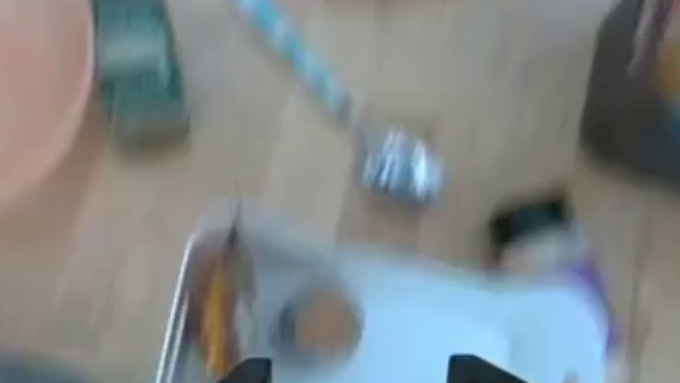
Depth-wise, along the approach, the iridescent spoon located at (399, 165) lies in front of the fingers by 10.3 in.
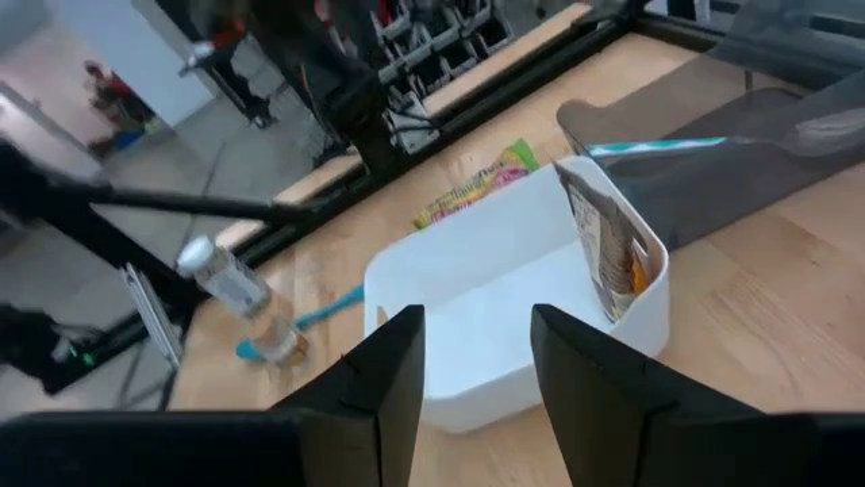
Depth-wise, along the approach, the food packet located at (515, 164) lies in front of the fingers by 13.8 in.
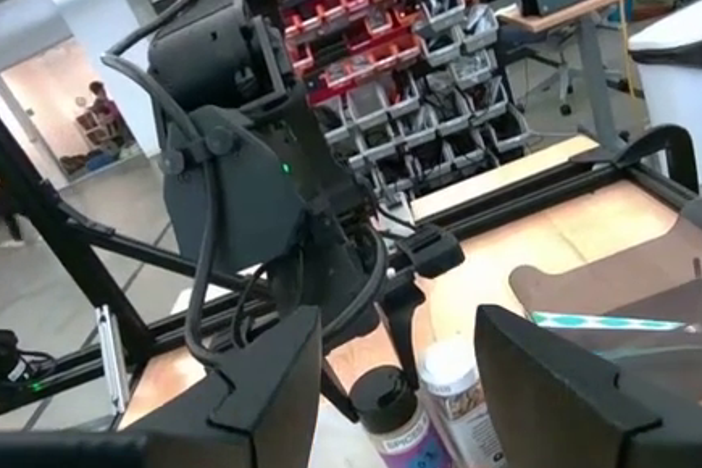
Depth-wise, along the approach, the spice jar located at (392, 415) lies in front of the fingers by 7.4 in.
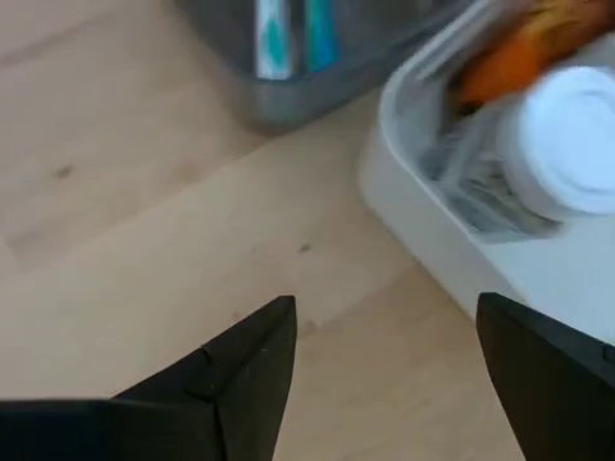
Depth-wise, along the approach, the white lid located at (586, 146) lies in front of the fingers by 1.1 in.
